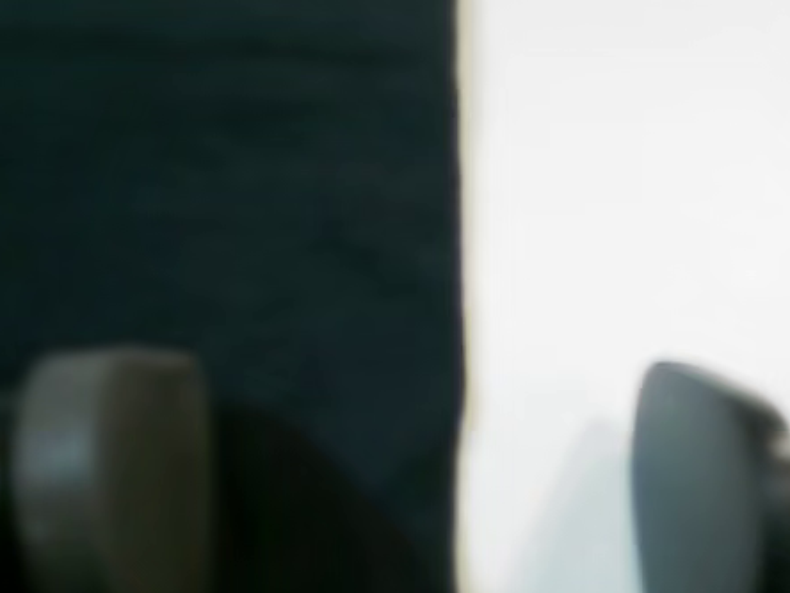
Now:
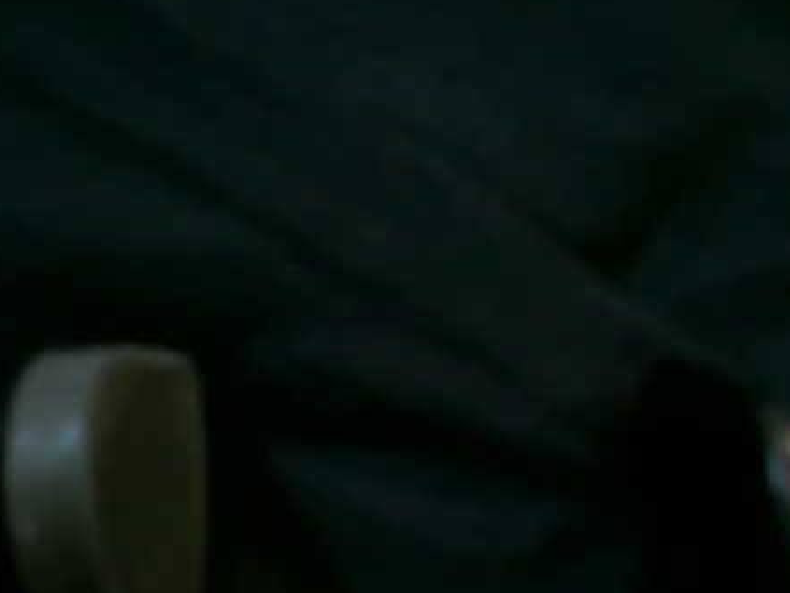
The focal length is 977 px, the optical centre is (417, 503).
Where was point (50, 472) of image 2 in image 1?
moved
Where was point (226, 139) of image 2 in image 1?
out of view
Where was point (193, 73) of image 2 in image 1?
out of view
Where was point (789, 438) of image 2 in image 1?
on the gripper
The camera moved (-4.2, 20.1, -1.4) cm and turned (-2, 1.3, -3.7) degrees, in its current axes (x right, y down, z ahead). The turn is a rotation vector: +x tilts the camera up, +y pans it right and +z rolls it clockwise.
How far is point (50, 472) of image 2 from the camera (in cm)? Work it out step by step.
Match in image 1: it moved, so can't triangulate
Depth ≈ 8.0 cm
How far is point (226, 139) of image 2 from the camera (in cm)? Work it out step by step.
Match in image 1: out of view, so can't triangulate
Depth ≈ 11.9 cm
